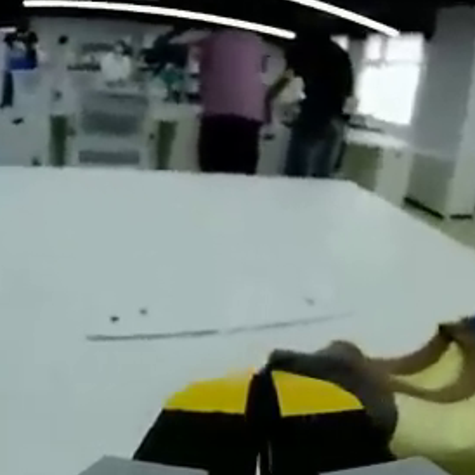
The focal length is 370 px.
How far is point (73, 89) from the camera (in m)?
1.862
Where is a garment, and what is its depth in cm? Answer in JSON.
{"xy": [227, 137], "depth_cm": 201.7}
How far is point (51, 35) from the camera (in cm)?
488.8
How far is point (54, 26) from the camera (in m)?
4.876
